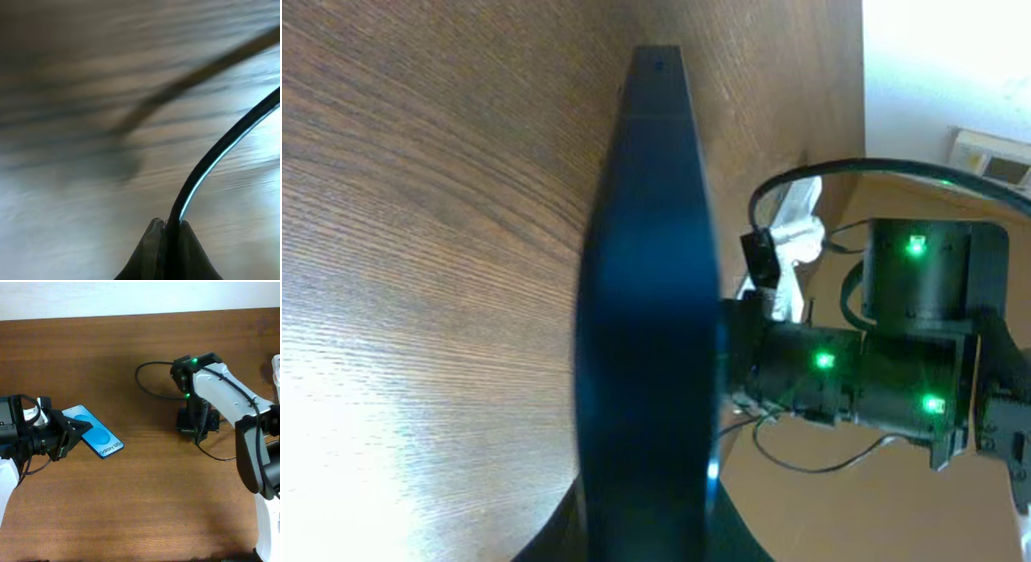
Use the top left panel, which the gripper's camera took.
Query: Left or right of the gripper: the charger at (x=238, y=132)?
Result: Confirmed: right.
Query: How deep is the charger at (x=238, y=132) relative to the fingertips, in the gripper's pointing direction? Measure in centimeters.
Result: 1.2 centimeters forward.
